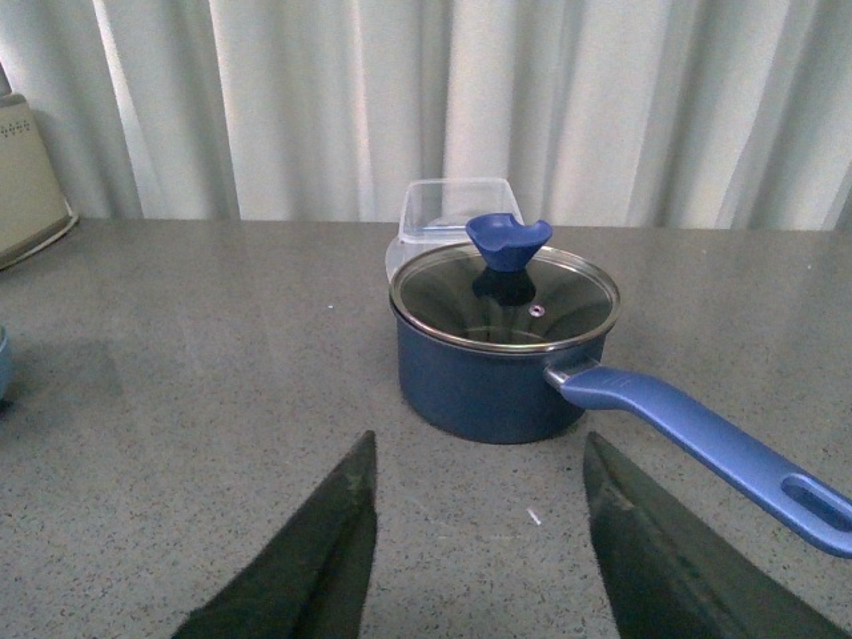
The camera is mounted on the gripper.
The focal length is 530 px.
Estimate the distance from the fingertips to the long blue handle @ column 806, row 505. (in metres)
about 0.187 metres

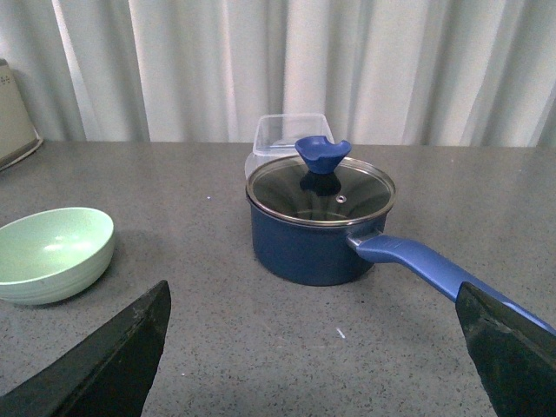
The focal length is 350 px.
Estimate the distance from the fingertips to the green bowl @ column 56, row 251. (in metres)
about 0.410 metres

